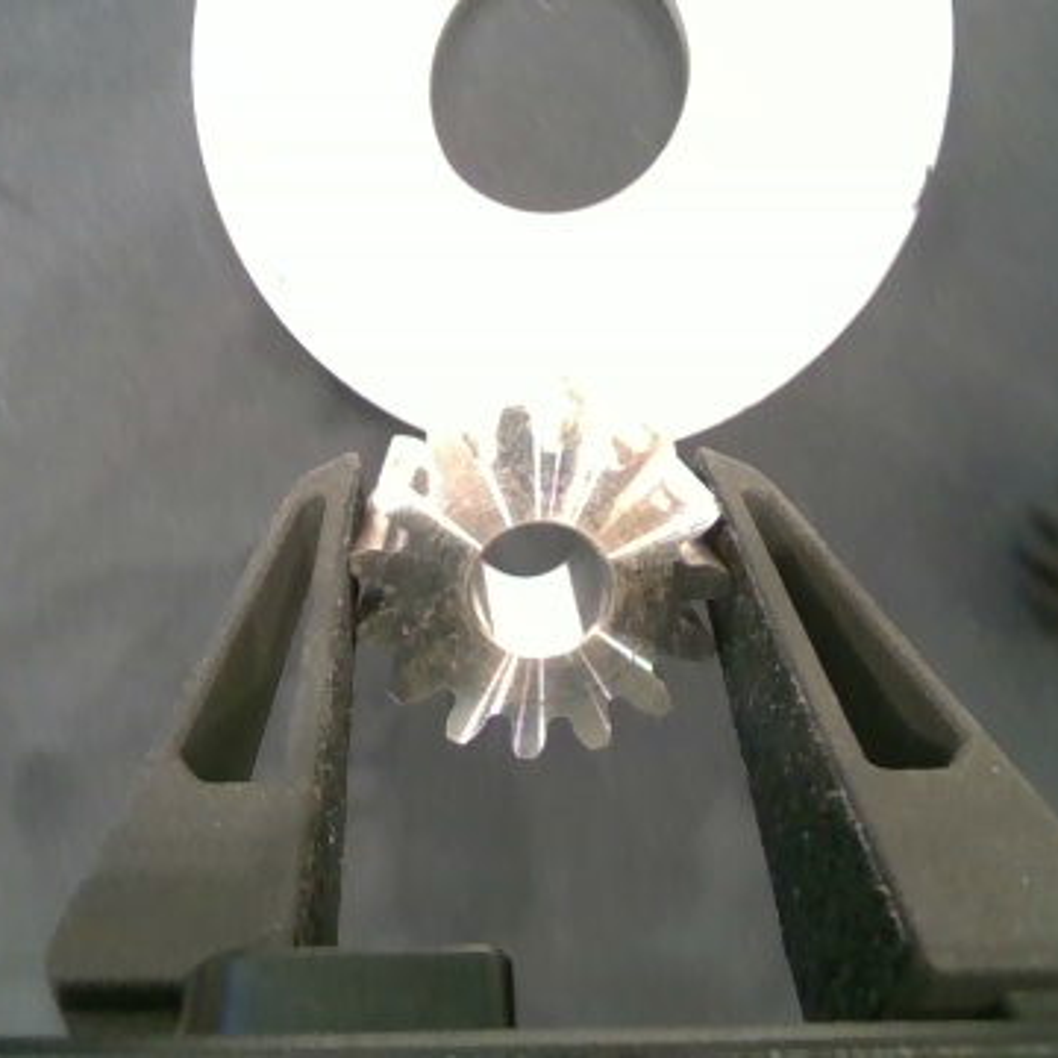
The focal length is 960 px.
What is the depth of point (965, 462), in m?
0.19
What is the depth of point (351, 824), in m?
0.22
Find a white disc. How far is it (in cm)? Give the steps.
Position in the image: (671, 295)
Edge pixels: (224, 218), (912, 218)
Size in pixels = 912 - 224 = 688 px
Physical size ≈ 13.1 cm
Distance = focal length · physical size / size in pixels = 960 · 13.1 / 688 = 18.3 cm
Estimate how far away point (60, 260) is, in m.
0.20
